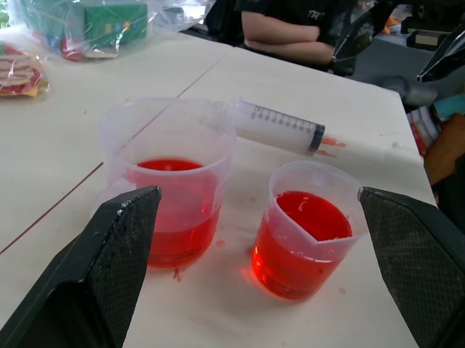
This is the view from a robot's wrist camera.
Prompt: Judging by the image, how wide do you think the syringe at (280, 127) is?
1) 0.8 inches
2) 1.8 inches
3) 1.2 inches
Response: 2) 1.8 inches

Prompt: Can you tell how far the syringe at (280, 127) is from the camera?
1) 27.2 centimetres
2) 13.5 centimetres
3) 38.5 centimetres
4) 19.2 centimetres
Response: 3) 38.5 centimetres

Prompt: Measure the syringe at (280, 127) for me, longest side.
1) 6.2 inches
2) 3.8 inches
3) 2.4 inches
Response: 1) 6.2 inches

